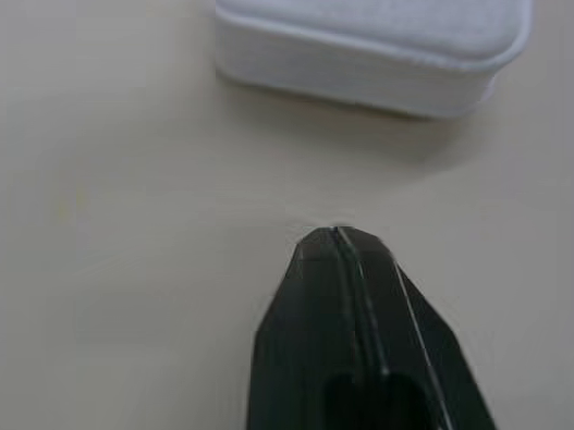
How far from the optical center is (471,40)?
9.1 centimetres

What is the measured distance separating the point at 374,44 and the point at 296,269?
0.175 feet

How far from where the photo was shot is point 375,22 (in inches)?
3.60

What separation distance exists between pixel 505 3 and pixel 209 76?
0.246 ft

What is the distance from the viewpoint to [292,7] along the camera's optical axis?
0.305 ft

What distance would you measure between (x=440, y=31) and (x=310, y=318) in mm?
68

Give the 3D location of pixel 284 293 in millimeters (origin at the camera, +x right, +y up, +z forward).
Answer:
(0, -13, 72)

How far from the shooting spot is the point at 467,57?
0.092 metres

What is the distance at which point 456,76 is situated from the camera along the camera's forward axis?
97 millimetres

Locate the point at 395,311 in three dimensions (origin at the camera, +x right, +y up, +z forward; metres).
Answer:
(0.016, -0.014, 0.064)

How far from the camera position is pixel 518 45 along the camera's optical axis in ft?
0.307

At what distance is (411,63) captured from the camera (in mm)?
96

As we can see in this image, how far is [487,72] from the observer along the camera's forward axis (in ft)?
0.310

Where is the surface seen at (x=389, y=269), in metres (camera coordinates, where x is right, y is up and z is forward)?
(0.017, -0.009, 0.071)

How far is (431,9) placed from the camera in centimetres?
9.2
